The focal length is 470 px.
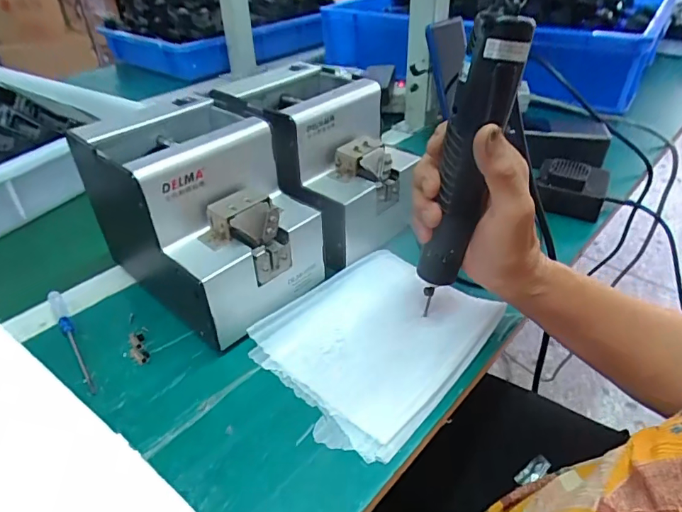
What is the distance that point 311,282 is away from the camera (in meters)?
0.437

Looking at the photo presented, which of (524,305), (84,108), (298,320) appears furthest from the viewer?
(84,108)

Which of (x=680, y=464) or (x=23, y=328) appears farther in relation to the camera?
(x=23, y=328)

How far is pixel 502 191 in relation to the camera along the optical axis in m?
0.311

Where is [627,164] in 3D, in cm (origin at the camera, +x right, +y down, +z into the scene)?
(39.4, -12.6, 64.6)

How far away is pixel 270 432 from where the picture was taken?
13.18 inches

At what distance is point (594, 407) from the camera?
1208 mm

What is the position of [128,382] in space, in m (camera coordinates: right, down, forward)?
(-0.166, 0.099, 0.367)

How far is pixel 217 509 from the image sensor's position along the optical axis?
292mm

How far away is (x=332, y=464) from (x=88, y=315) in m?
0.259

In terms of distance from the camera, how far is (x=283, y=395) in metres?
0.357

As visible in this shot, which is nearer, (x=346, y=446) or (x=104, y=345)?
(x=346, y=446)

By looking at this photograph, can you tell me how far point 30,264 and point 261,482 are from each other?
42.0 centimetres

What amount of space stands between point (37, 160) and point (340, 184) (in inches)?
13.38

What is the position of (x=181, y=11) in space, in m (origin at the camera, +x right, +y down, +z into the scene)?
(-0.308, -0.471, 0.906)

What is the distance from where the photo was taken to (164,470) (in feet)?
1.026

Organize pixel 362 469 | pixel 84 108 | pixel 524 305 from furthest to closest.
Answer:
1. pixel 84 108
2. pixel 524 305
3. pixel 362 469

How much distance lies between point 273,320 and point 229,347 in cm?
4.2

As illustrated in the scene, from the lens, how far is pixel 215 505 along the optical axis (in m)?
0.294

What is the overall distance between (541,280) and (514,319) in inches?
3.30

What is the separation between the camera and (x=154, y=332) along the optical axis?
1.323 ft

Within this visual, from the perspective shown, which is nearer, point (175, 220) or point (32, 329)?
point (175, 220)

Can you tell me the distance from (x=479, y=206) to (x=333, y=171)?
0.159 m
